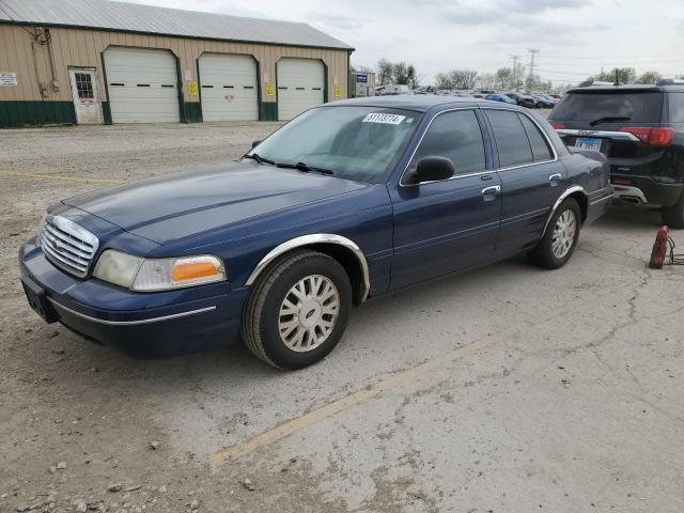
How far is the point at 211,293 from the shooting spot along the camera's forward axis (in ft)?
9.51

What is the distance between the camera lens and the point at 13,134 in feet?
62.7

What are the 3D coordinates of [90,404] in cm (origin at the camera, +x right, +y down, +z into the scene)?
(-139, 82, 306)

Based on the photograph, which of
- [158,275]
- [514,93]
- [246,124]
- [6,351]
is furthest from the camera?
[514,93]

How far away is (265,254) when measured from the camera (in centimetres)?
306

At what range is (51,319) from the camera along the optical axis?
3084mm

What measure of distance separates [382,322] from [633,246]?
381 cm

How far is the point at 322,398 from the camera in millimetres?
3178

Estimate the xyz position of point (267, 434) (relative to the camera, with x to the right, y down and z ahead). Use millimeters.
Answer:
(-384, 919, 2854)

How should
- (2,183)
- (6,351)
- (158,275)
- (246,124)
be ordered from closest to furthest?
(158,275), (6,351), (2,183), (246,124)

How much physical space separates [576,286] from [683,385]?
5.74 feet

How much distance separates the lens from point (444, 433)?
2.88 metres

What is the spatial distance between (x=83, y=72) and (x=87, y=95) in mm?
951

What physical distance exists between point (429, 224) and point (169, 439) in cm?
218

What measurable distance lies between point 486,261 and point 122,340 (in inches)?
116

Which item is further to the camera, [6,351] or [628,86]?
[628,86]

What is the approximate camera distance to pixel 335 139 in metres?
4.24

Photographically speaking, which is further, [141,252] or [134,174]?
[134,174]

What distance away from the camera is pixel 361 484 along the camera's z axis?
2.52 metres

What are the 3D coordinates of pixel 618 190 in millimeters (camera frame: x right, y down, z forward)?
(3413, -812, 6824)

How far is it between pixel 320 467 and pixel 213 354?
1318 millimetres

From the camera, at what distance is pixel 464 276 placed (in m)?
5.29
